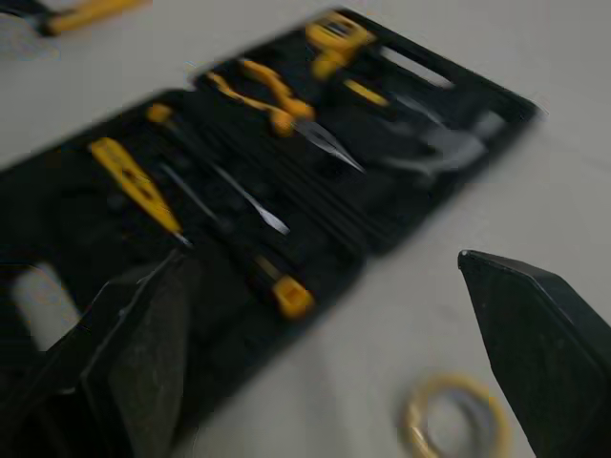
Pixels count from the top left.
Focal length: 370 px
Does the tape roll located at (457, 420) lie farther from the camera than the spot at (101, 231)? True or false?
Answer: false
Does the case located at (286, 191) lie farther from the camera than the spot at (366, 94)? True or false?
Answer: false
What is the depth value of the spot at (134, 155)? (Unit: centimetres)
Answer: roughly 28.8cm
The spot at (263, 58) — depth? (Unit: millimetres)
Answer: roughly 359mm
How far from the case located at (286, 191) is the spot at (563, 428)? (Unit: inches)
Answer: roughly 8.5in
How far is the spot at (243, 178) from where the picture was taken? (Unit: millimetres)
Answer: roughly 271mm
